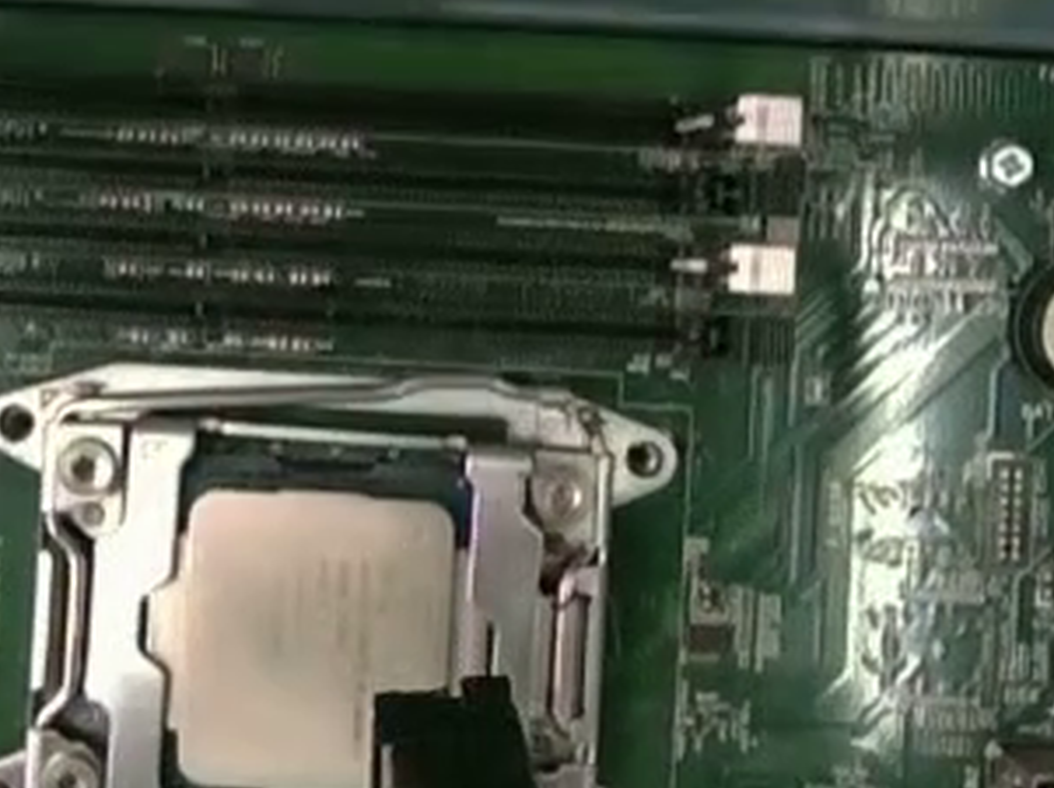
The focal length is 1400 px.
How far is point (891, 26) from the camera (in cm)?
19.8
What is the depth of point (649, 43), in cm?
20.7
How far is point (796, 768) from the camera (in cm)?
20.5
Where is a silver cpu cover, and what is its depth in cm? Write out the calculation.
Pixel: (278, 551)
Endpoints: (39, 605), (599, 636)
Size in pixels = sqrt((599 - 39)**2 + (636 - 605)**2) = 561 px
Real size ~ 8.1 cm
Distance from the camera = focal length * real size / size in pixels = 1400 * 8.1 / 561 = 20.2 cm
